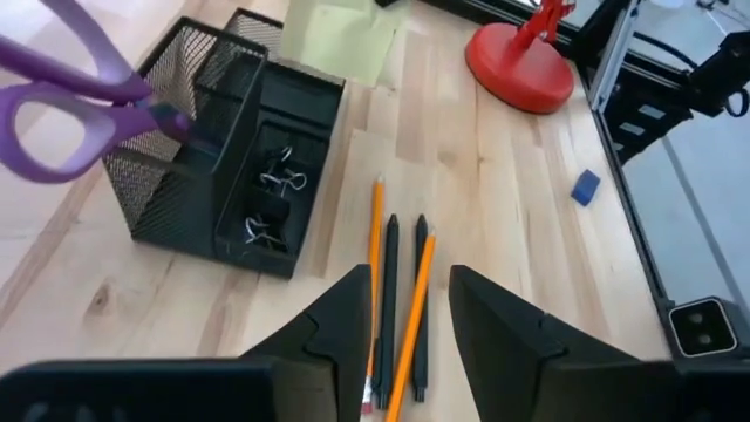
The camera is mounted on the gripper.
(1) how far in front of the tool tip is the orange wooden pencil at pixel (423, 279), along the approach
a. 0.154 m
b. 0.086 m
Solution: a
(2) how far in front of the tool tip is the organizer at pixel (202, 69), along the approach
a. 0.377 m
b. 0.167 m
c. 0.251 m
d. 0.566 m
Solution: b
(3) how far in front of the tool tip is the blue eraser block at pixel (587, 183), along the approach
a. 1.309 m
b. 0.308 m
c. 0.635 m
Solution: b
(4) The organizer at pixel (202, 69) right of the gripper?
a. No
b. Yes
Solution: a
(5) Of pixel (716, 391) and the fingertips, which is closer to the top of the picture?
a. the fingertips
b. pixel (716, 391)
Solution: a
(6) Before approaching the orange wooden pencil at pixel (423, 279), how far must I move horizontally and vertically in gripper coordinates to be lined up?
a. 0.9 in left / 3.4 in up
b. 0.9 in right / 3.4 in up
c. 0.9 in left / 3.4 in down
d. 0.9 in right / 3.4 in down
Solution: d
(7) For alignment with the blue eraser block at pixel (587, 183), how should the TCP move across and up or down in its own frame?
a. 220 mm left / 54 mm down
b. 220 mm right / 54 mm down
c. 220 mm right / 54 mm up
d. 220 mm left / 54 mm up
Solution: b
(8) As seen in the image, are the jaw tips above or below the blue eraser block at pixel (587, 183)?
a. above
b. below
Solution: b
